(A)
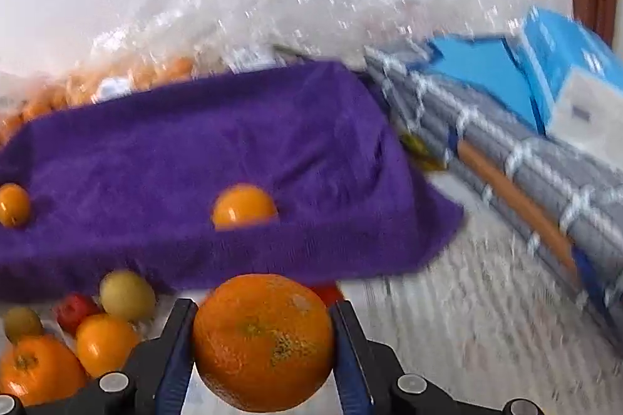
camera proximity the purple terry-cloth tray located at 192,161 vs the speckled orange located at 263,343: the speckled orange
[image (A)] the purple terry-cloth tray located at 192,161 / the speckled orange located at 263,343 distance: 21.1cm
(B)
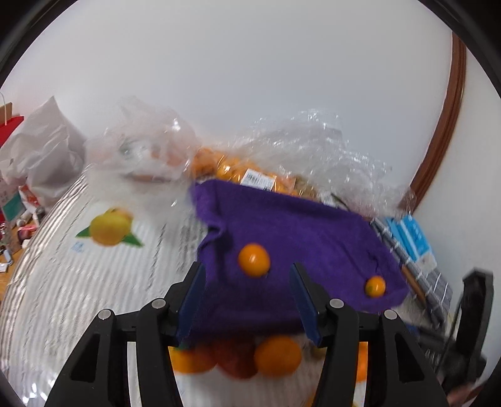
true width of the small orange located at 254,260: 3.7cm
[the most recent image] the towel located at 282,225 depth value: 30.1cm
